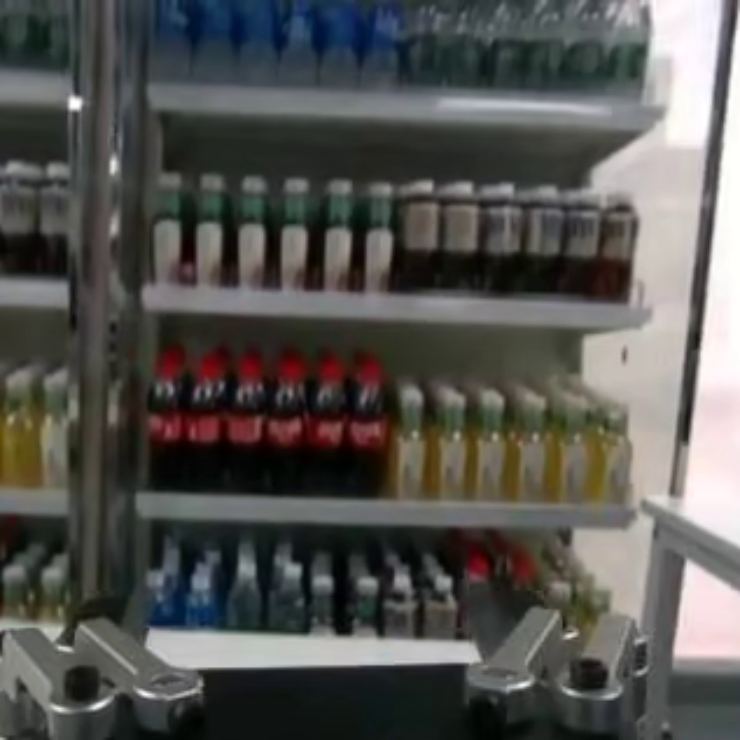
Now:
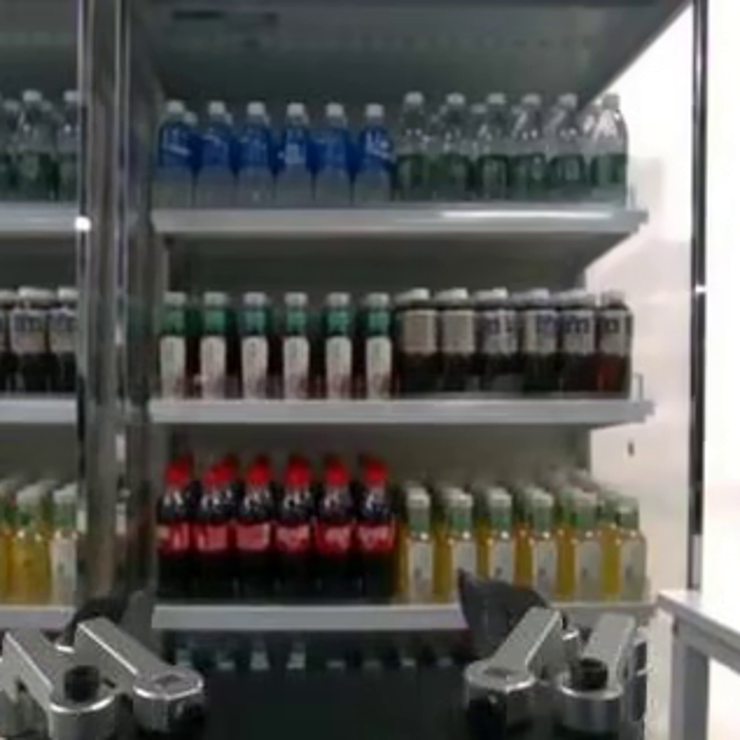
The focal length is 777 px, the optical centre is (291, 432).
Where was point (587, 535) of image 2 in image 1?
[575, 439]
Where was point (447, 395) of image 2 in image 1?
[445, 294]
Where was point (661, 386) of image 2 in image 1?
[661, 293]
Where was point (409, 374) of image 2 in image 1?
[408, 271]
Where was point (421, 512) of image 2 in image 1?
[413, 411]
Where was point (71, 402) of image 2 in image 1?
[62, 287]
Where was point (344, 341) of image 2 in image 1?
[344, 233]
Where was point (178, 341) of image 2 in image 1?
[173, 227]
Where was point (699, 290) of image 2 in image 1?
[708, 202]
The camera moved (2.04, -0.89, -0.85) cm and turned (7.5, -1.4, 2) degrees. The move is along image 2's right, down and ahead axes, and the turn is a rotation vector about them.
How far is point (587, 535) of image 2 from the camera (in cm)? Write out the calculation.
Same point in image 1: (575, 439)
Lens distortion: small
Corrected for the turn = (575, 439) rotated by (-7.5, 1.4, -2) degrees = (601, 531)
Shift in x = 601 - 587 = 14 px
Pixels from centre = 601 - 291 = 310 px
Depth = (focal length * move right - pixels from centre * move ahead) / shift = (777 * 2.04 - 310 * (-0.85)) / 14 = (1585.08 - (-263.5)) / 14 = 1848.58 / 14 = 132.0 cm
